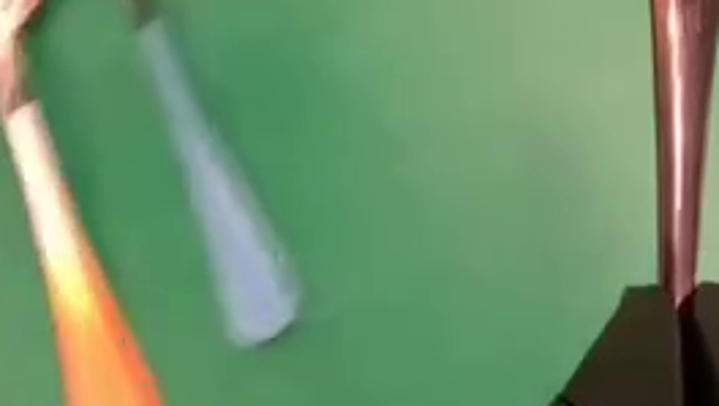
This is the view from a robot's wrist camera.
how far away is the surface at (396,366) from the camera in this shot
~0.243 metres

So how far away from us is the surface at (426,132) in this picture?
~0.256 metres

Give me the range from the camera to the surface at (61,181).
~0.279 metres

